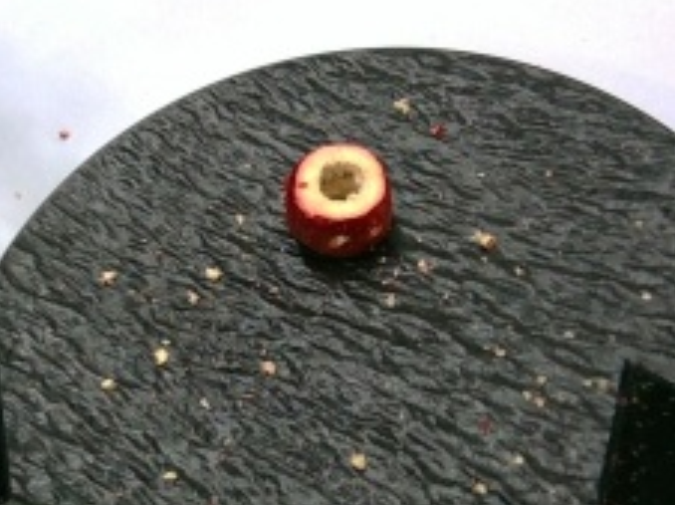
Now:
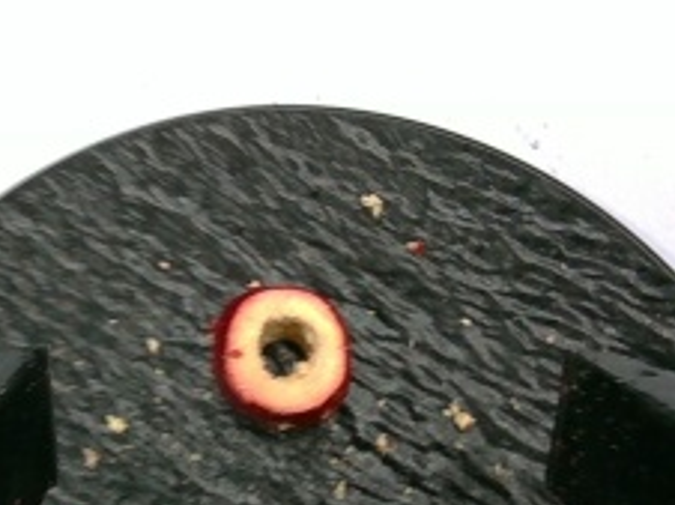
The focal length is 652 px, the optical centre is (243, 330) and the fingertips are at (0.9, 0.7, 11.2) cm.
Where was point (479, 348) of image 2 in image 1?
[493, 190]
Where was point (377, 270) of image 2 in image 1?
[405, 152]
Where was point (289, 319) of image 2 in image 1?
[341, 165]
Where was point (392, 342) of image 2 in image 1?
[422, 202]
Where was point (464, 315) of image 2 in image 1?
[478, 170]
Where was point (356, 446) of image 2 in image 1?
[402, 269]
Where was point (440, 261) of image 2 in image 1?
[456, 137]
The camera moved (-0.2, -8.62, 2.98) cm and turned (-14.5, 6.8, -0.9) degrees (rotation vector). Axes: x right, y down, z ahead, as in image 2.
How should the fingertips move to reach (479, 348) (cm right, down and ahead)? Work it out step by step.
Match in image 1: (493, 190)
Lens distortion: small
With the camera's turn undone = (493, 190) rotated by (14.5, -6.8, 0.9) degrees = (429, 17)
Parallax in y = 17 - 348 = -331 px
Pixels from centre = 17 - 330 = -313 px
Depth = (focal length * move down - pixels from centre * move ahead) / parallax = (652 * (-8.62) - (-313) * 2.98) / (-331) = (-5620.24 - (-932.74)) / (-331) = -4687.5 / (-331) = 14.2 cm
Right of the camera = (x - centre x) * depth / focal length = (479 - 243) * 14.2 / 652 = 5.1 cm
Down from the camera = (y - centre y) * depth / focal length = (348 - 330) * 14.2 / 652 = 0.4 cm
Offset = (right, down, depth) - fingertips = (5.1, 0.4, 14.2) - (0.9, 0.7, 11.2) = (4.2, -0.3, 3.0) cm
If I closed now, would that point be between the fingertips? no
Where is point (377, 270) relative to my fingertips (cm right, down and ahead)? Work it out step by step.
Match in image 1: (405, 152)
Lens distortion: small
With the camera's turn undone = (405, 152) rotated by (14.5, -6.8, 0.9) degrees = (342, -34)
Parallax in y = -34 - 270 = -304 px
Pixels from centre = -34 - 330 = -364 px
Depth = (focal length * move down - pixels from centre * move ahead) / parallax = (652 * (-8.62) - (-364) * 2.98) / (-304) = (-5620.24 - (-1084.72)) / (-304) = -4535.52 / (-304) = 14.9 cm
Right of the camera = (x - centre x) * depth / focal length = (377 - 243) * 14.9 / 652 = 3.1 cm
Down from the camera = (y - centre y) * depth / focal length = (270 - 330) * 14.9 / 652 = -1.4 cm
Offset = (right, down, depth) - fingertips = (3.1, -1.4, 14.9) - (0.9, 0.7, 11.2) = (2.2, -2.1, 3.7) cm
If I closed now, would that point be between the fingertips? no
